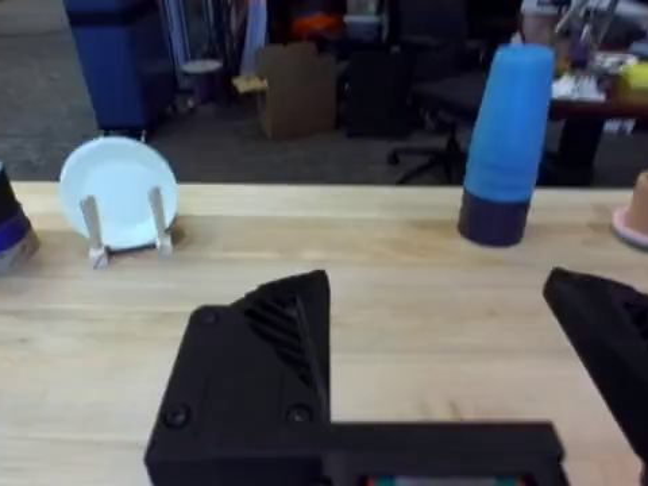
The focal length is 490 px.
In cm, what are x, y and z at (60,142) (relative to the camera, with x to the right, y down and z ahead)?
(-177.4, -67.6, 332.4)

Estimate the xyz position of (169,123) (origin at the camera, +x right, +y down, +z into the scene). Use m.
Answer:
(-1.104, -0.853, 3.532)

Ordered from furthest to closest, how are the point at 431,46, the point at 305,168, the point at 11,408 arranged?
the point at 305,168
the point at 431,46
the point at 11,408

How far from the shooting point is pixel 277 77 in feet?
9.88

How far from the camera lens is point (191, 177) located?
2.80 metres

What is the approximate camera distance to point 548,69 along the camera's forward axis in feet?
1.52

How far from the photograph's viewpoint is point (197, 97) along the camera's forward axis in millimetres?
3895

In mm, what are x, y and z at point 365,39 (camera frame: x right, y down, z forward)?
(273, -1343, 3265)

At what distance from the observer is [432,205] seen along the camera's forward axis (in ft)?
2.08

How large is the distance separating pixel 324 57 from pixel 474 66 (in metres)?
0.93

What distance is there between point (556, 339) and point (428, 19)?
2664mm

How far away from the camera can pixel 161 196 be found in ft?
1.72

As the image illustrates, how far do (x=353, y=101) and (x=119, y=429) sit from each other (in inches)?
116.32

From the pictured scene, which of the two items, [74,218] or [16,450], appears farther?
[74,218]

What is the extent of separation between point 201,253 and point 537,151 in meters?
0.37

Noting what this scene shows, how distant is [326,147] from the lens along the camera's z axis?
312.4 centimetres

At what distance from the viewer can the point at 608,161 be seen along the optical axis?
2811mm

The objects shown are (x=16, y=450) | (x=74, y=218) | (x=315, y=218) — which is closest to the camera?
(x=16, y=450)

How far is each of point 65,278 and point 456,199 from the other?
473 mm

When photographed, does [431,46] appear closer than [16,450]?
No

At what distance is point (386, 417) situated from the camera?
1.183ft

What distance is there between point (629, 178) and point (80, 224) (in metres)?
2.85

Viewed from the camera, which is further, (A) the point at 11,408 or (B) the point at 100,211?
(B) the point at 100,211
